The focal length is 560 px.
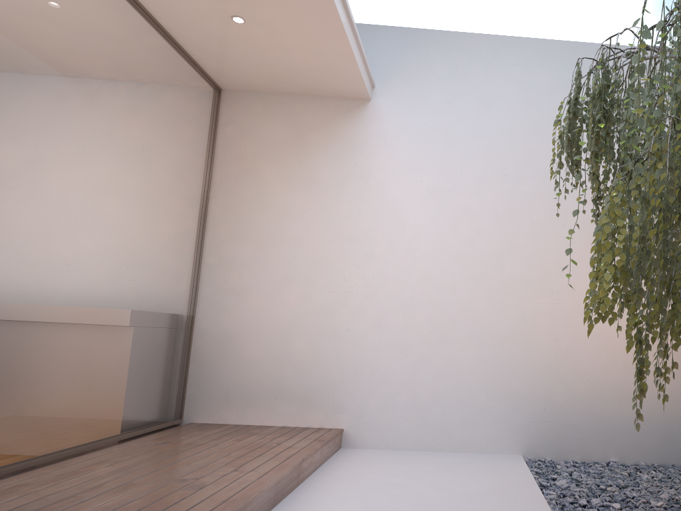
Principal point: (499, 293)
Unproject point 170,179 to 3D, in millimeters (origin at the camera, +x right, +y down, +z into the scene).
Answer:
(-2119, -733, 3596)

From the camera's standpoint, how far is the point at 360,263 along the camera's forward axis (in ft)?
13.6

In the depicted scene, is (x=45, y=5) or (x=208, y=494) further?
(x=45, y=5)

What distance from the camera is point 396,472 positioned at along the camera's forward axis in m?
3.40

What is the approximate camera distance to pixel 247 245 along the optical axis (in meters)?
4.11

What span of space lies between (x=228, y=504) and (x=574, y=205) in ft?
10.0

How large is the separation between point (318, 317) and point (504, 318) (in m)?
1.36

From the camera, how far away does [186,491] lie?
230cm

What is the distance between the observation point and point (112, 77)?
2.95 meters

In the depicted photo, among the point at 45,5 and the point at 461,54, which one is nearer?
the point at 45,5

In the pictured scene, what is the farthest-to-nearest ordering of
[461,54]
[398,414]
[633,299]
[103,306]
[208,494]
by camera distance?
[461,54]
[398,414]
[103,306]
[208,494]
[633,299]

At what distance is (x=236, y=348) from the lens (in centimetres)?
404

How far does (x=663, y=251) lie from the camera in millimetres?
1563

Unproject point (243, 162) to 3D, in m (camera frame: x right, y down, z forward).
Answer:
(-1.91, -0.98, 4.16)

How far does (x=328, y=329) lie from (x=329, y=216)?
0.84 metres

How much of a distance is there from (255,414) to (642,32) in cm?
366

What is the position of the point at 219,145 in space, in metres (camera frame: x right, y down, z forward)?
(-2.09, -1.10, 4.16)

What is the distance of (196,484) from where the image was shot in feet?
7.91

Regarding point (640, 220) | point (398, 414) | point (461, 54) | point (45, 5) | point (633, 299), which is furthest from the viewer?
point (461, 54)

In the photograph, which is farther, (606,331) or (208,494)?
(606,331)

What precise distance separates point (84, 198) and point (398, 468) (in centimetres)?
227

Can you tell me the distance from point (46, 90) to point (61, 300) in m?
0.97

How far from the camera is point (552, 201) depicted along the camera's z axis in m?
4.28
